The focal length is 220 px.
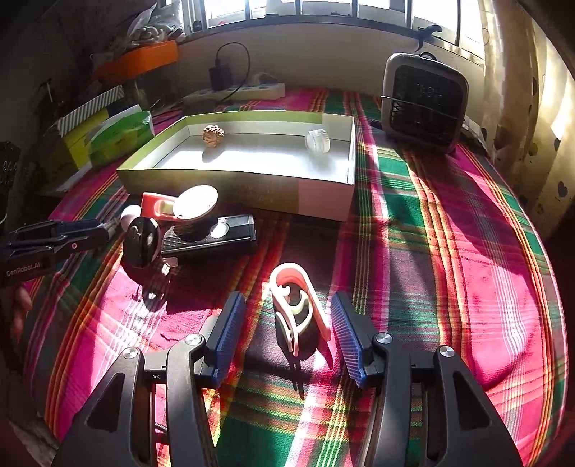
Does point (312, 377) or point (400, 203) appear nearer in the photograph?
point (312, 377)

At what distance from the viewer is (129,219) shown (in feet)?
0.509

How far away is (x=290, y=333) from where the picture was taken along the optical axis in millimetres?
105

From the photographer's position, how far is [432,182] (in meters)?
0.200

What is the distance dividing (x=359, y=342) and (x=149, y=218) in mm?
158

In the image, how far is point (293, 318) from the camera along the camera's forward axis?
0.106m

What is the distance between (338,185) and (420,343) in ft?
0.376

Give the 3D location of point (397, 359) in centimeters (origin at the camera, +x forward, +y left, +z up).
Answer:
(6.3, -3.9, -4.2)

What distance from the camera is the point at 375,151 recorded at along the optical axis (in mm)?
241

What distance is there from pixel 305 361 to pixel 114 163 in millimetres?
409

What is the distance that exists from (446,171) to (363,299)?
0.222 m

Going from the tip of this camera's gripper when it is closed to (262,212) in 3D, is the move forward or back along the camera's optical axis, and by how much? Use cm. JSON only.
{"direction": "forward", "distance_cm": 4.7}

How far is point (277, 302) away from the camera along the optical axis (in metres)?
0.112

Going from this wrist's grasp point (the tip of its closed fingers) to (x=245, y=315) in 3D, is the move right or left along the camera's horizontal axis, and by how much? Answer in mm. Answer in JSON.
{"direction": "left", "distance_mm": 25}

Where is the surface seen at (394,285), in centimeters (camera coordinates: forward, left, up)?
(13.1, -7.1, -2.9)

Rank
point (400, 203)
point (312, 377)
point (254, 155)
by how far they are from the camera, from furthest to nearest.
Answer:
point (254, 155), point (400, 203), point (312, 377)

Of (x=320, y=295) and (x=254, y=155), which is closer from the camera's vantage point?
(x=320, y=295)

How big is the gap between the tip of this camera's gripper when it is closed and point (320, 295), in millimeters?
20

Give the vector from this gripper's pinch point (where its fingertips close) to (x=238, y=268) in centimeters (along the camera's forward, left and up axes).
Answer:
(1.6, 3.3, 1.8)

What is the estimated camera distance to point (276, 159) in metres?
0.226

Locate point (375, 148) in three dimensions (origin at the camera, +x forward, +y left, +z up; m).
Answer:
(0.247, -0.114, 0.118)

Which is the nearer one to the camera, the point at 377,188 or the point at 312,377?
the point at 312,377

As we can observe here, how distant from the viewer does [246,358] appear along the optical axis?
10.7cm

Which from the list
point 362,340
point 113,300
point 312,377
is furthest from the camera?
point 113,300

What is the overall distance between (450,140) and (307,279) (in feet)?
0.903

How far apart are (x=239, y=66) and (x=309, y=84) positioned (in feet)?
0.668

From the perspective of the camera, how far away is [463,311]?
4.40 inches
